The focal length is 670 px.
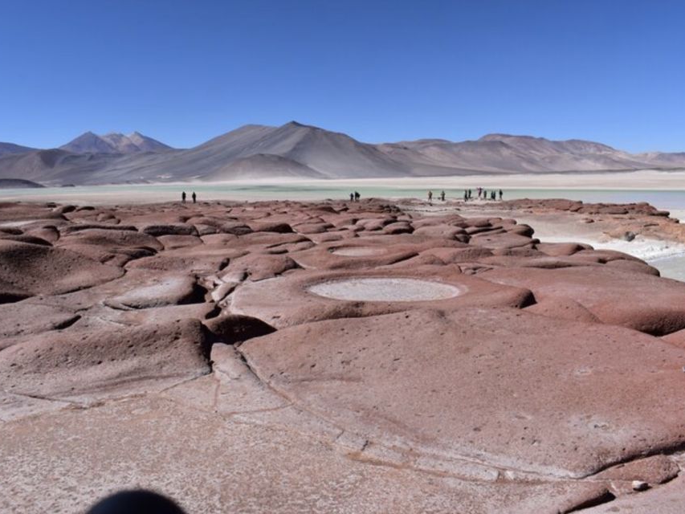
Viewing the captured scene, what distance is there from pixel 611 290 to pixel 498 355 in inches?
91.7

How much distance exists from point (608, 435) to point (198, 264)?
6165 millimetres

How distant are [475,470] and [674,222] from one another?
17235 millimetres

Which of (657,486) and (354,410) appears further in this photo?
(354,410)

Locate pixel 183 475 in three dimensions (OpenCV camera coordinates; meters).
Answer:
(-0.76, 1.04, 3.20)

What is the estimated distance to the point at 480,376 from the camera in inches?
165

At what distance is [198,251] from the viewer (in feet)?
32.0

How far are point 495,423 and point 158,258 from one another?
6202mm

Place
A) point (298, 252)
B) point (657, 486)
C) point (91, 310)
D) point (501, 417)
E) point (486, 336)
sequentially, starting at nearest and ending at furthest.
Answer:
point (657, 486) < point (501, 417) < point (486, 336) < point (91, 310) < point (298, 252)

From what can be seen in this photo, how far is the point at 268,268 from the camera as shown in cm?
804

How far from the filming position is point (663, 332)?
5.36 metres

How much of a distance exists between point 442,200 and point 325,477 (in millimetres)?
36604

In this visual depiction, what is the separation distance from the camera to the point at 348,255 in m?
9.54

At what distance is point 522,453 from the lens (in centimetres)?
335

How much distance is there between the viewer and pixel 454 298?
6238mm

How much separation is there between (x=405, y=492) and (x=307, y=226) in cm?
1132

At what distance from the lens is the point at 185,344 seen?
4.81 meters

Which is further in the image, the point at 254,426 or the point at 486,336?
the point at 486,336

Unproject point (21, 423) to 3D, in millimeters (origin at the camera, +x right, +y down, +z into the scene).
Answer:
(-1814, 941, 3782)

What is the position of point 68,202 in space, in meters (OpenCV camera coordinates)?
(-15.87, -3.14, 38.84)

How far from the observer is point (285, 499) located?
9.81 feet

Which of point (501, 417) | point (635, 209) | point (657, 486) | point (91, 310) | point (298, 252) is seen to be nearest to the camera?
point (657, 486)

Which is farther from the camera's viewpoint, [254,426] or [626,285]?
[626,285]
